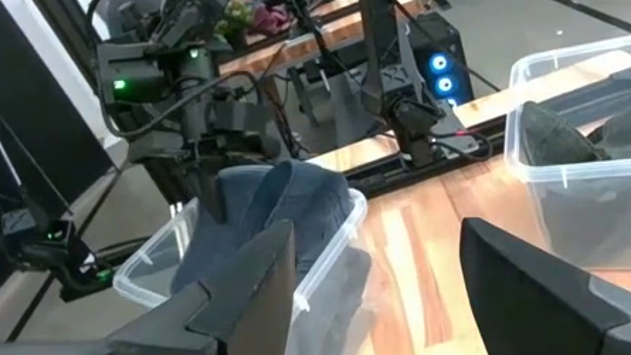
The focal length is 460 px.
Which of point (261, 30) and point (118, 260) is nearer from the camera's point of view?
point (118, 260)

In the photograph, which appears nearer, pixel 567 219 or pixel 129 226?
pixel 567 219

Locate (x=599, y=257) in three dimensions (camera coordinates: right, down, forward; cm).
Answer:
(28.6, 8.1, 44.8)

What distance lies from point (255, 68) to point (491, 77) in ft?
5.266

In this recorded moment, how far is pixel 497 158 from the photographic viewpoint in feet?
2.206

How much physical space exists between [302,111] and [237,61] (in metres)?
1.421

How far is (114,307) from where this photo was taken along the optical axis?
2413mm

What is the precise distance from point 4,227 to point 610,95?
2.922 ft

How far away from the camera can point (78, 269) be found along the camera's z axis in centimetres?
79.1

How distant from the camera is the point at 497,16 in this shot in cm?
345.6

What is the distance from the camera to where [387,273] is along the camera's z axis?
0.573 m

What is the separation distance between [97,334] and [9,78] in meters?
1.937

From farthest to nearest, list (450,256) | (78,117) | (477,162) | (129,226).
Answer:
(78,117) > (129,226) > (477,162) > (450,256)

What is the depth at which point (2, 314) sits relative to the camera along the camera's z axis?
2.791 metres

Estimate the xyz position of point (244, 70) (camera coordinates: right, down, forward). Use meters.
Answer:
(-0.259, -0.395, 1.709)

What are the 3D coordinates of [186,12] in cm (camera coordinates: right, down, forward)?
(-13.8, -17.8, 49.8)

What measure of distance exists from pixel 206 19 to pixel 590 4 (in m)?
3.291

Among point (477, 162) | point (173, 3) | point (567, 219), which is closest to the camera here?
point (567, 219)

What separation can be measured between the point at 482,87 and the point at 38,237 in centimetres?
244.1

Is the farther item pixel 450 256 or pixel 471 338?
pixel 450 256

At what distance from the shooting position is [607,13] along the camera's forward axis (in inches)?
108.81

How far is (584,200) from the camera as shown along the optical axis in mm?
407

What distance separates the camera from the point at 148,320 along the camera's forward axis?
2.48 inches
